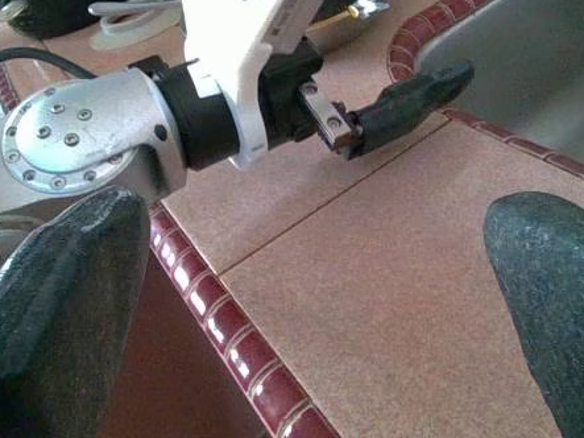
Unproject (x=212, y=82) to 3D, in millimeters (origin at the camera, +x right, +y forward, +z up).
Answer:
(-33, 216, 57)

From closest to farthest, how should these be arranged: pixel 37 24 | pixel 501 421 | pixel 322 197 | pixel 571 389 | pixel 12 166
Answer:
pixel 571 389, pixel 501 421, pixel 12 166, pixel 322 197, pixel 37 24

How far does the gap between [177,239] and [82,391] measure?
192 millimetres

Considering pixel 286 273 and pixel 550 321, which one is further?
pixel 286 273

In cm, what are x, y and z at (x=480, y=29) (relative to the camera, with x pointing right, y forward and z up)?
(13.4, 36.9, 13.4)

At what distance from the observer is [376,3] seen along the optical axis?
0.332 meters

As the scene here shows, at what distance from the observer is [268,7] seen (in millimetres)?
178

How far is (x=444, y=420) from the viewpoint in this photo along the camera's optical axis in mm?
168

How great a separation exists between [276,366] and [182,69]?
0.412ft

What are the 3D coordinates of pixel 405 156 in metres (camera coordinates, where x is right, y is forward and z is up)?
(0.055, 0.258, 0.031)

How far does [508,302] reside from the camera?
3.80 inches

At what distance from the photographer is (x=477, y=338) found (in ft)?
0.604

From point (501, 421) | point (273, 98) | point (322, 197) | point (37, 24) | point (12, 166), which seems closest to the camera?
point (501, 421)

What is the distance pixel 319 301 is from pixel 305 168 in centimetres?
8.4

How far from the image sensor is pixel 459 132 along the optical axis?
0.260 meters

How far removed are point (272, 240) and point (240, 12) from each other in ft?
0.336

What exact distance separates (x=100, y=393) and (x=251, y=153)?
0.160 m

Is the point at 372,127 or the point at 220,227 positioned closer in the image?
the point at 372,127

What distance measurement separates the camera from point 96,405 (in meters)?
0.076

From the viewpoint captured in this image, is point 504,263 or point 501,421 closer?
point 504,263

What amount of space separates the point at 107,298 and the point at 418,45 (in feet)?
1.022

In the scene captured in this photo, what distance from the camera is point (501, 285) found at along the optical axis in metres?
0.098

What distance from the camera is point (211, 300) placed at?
229 mm
